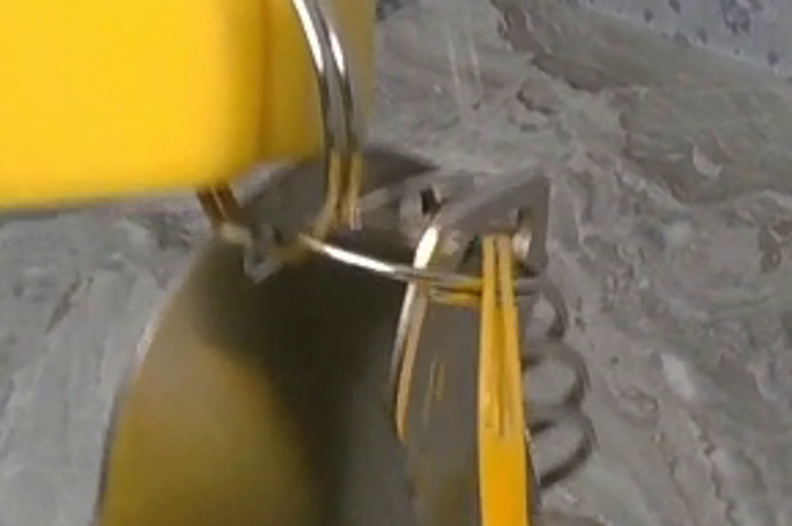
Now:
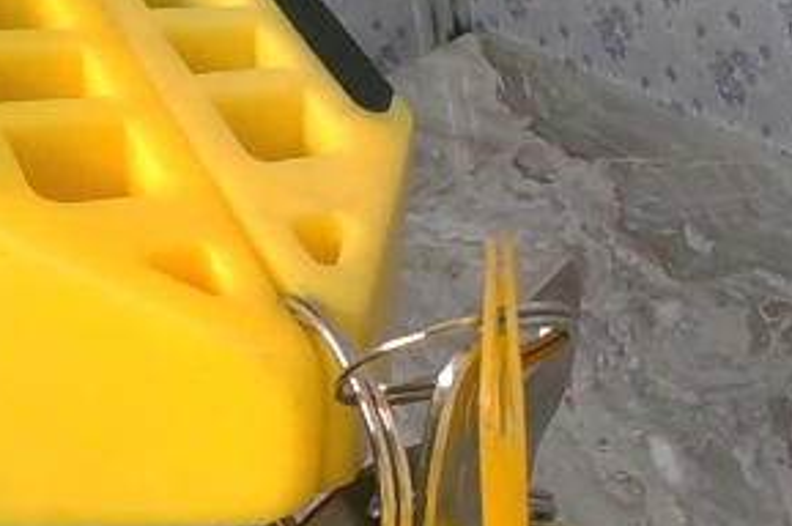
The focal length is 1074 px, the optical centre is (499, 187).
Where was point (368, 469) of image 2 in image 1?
moved
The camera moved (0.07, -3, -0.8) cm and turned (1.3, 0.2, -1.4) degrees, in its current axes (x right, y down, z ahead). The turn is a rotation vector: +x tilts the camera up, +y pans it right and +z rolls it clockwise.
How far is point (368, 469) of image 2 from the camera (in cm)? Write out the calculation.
In image 1: it moved, so can't triangulate
Depth ≈ 9.0 cm
